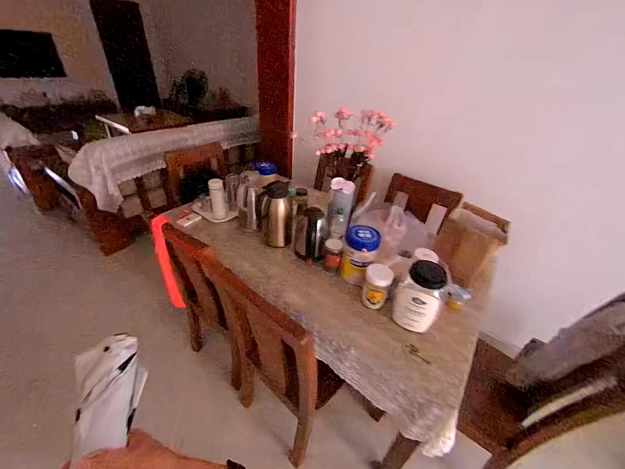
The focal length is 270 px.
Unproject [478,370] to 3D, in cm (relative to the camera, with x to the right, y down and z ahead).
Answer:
(73.9, 60.2, 120.7)

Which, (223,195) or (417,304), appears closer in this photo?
(417,304)

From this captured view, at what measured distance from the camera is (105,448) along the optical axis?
12.50 inches

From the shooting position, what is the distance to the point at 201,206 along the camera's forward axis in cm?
145.4

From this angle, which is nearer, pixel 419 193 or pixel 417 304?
pixel 417 304

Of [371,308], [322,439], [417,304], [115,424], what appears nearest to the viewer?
[115,424]

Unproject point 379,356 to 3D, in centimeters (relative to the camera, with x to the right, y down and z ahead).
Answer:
(20.8, 37.9, 84.3)

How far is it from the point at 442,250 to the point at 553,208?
0.380 metres

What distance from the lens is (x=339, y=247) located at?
1.089m

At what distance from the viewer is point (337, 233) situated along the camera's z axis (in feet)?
3.733

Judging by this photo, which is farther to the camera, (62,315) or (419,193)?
(419,193)

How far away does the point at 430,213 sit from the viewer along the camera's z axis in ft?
4.017

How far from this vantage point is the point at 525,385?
1005mm

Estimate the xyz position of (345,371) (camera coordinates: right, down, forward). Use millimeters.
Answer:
(114, 472, 936)

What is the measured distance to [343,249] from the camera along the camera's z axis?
3.528 ft

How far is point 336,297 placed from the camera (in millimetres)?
1037

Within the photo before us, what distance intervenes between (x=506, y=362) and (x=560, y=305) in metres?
0.368

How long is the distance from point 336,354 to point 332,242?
415mm

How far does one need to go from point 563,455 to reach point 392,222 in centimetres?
124.2

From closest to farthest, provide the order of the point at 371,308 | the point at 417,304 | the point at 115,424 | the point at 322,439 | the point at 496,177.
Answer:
the point at 115,424 < the point at 417,304 < the point at 371,308 < the point at 496,177 < the point at 322,439

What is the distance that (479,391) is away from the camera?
3.881 ft

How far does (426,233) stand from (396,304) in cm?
45.8

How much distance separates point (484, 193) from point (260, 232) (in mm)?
1042
